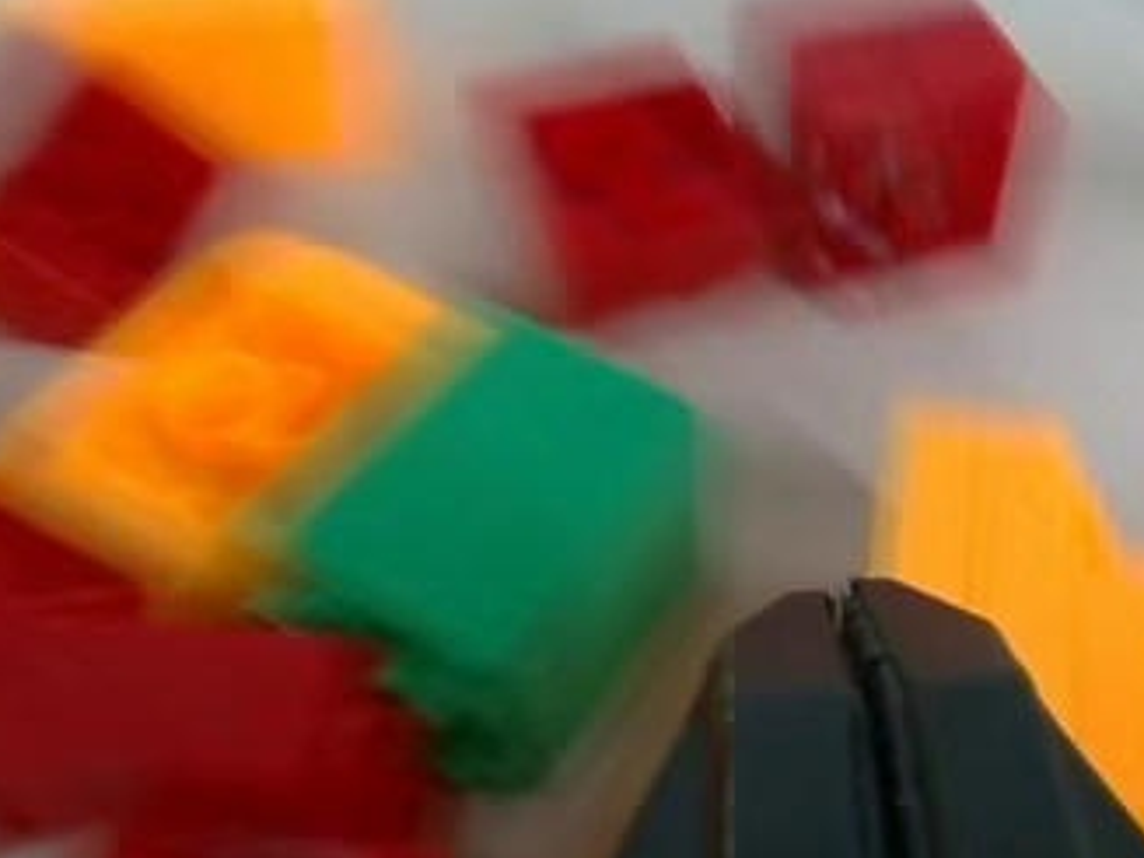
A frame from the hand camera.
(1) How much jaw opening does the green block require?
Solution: 4.0 cm
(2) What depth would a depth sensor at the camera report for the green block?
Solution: 13.4 cm
